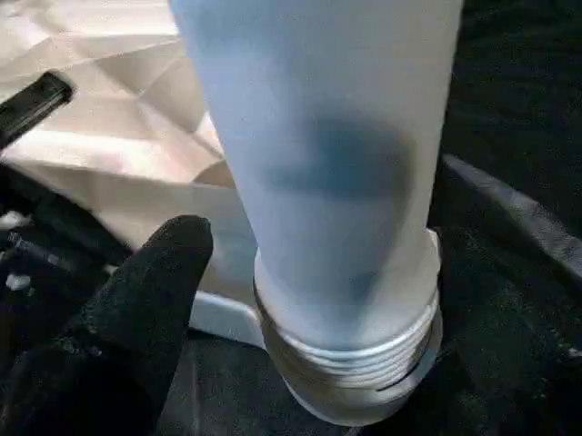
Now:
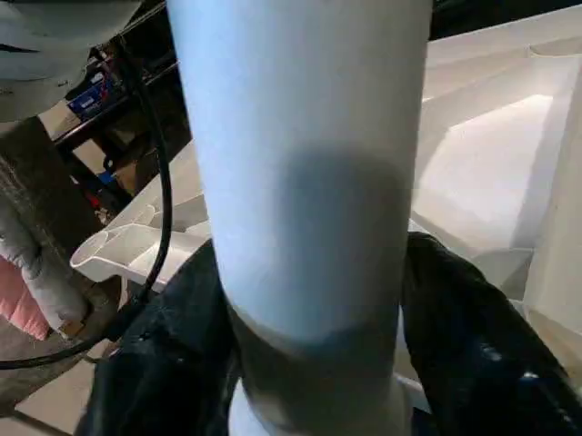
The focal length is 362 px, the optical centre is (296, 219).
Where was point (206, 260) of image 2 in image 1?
on the gripper
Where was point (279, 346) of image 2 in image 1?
moved
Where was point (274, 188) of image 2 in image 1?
moved
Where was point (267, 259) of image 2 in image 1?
moved
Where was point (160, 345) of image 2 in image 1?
on the gripper
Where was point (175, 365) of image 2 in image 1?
on the gripper
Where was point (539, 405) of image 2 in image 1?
on the gripper
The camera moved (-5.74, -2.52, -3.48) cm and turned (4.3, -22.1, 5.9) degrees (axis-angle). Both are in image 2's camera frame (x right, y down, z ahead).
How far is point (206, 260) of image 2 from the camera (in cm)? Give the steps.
Same point in image 1: it moves with the camera, so can't triangulate
Depth by eye ≈ 8.2 cm
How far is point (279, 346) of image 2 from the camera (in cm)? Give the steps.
Same point in image 1: it moved, so can't triangulate
Depth by eye ≈ 7.3 cm
